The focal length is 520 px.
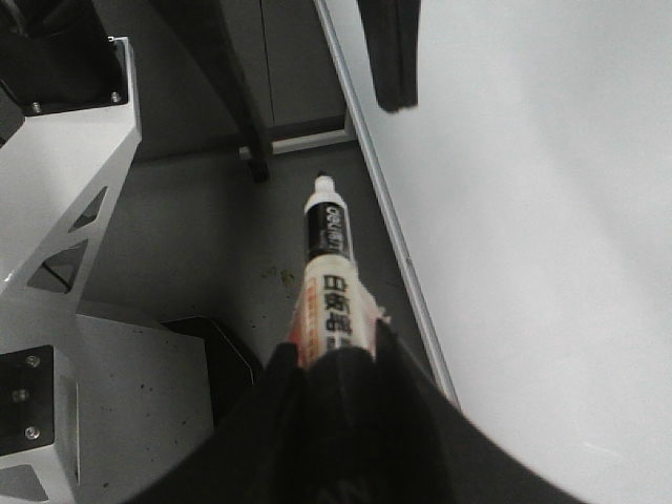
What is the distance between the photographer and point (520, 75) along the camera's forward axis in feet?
1.398

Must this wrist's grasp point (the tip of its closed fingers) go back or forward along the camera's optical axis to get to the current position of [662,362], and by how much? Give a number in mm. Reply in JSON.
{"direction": "forward", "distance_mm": 213}

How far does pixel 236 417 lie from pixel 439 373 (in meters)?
0.419

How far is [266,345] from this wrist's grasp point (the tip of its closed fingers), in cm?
106.1

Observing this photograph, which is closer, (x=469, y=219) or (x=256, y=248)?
(x=469, y=219)

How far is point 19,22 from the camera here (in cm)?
38.3

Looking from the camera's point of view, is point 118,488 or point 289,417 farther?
point 118,488

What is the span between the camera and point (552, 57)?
0.404 m

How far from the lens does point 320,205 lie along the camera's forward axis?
0.167 meters

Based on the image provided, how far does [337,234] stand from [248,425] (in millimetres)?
79

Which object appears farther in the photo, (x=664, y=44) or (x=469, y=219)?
(x=469, y=219)

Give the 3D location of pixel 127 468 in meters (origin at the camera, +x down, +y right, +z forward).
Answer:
(0.269, -0.241, 0.613)

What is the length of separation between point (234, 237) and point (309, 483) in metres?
1.206

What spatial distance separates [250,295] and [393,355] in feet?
3.662

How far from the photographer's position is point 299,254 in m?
1.238

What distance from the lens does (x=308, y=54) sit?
1.176 m

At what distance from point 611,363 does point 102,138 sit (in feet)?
1.498

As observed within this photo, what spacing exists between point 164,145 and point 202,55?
1185 millimetres

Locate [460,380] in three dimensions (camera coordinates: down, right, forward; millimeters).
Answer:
(124, 113, 459)

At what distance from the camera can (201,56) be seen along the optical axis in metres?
0.171

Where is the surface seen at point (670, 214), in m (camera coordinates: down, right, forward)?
(-0.016, 0.214, 0.331)

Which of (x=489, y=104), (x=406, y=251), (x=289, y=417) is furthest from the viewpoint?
(x=406, y=251)

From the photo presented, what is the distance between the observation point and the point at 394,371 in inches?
3.72

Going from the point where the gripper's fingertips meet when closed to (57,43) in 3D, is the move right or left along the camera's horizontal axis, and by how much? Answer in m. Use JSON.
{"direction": "left", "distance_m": 0.218}

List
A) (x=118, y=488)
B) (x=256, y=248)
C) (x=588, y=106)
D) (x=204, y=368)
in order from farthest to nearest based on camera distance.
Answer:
1. (x=256, y=248)
2. (x=204, y=368)
3. (x=118, y=488)
4. (x=588, y=106)

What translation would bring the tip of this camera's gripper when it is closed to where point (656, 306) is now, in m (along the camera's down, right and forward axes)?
(0.010, 0.205, 0.218)

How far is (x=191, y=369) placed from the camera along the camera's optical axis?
0.855m
